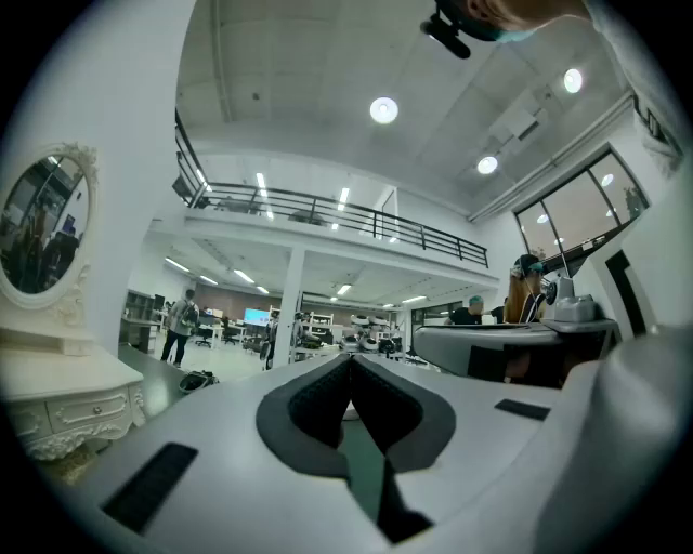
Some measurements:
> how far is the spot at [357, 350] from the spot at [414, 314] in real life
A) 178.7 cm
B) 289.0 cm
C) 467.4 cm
C)
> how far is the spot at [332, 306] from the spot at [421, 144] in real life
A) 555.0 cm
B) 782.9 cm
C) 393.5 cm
A)
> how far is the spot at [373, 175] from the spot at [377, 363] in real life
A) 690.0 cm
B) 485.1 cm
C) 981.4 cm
B)
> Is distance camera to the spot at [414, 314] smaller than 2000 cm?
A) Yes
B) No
A)
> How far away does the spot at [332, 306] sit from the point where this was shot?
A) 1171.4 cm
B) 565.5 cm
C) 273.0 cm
B)
